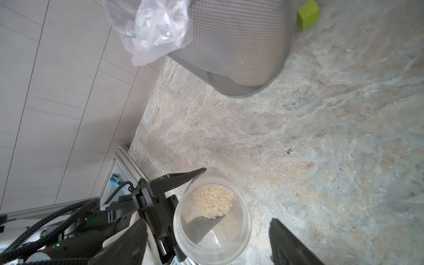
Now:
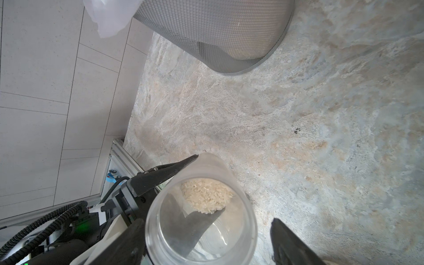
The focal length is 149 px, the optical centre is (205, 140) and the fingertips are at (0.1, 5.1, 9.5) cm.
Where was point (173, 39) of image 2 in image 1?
[188, 67]
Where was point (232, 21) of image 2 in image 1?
[239, 59]
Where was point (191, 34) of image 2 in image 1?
[204, 66]
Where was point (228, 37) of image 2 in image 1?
[234, 70]
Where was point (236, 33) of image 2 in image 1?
[241, 67]
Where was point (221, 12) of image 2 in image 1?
[231, 53]
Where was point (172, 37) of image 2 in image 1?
[187, 65]
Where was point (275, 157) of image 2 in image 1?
[269, 173]
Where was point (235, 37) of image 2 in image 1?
[240, 70]
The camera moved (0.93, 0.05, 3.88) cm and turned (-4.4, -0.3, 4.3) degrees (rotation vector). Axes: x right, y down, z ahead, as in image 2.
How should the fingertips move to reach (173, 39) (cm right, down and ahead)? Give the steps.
In image 1: (188, 67)
Lens distortion: small
With the camera's turn undone = (188, 67) rotated by (4.4, 0.3, -4.3) degrees = (182, 54)
Shift in y = 54 − 39 = 15 px
Pixels from centre = 54 − 140 = -86 px
Depth = (focal length × move down − pixels from centre × move ahead) ÷ shift = (149 × 0.05 − (-86) × 3.88) ÷ 15 = (7.45 − (-333.68)) ÷ 15 = 341.13 ÷ 15 = 22.7 cm
Right of the camera ≈ -4.9 cm
Down from the camera ≈ -14.5 cm
Offset = (right, down, depth) − fingertips = (-4.9, -14.5, 22.7) − (0.1, 5.1, 9.5) = (-5.0, -19.6, 13.2) cm
Is that point where the fingertips would close? no
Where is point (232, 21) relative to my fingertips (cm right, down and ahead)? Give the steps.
In image 1: (239, 59)
Lens distortion: small
With the camera's turn undone = (239, 59) rotated by (4.4, 0.3, -4.3) degrees = (235, 41)
Shift in y = 41 − 21 = 20 px
Pixels from centre = 41 − 140 = -99 px
Depth = (focal length × move down − pixels from centre × move ahead) ÷ shift = (149 × 0.05 − (-99) × 3.88) ÷ 20 = (7.45 − (-384.12)) ÷ 20 = 391.57 ÷ 20 = 19.6 cm
Right of the camera ≈ 3.6 cm
Down from the camera ≈ -14.7 cm
Offset = (right, down, depth) − fingertips = (3.6, -14.7, 19.6) − (0.1, 5.1, 9.5) = (3.5, -19.8, 10.1) cm
Is that point where the fingertips would close? no
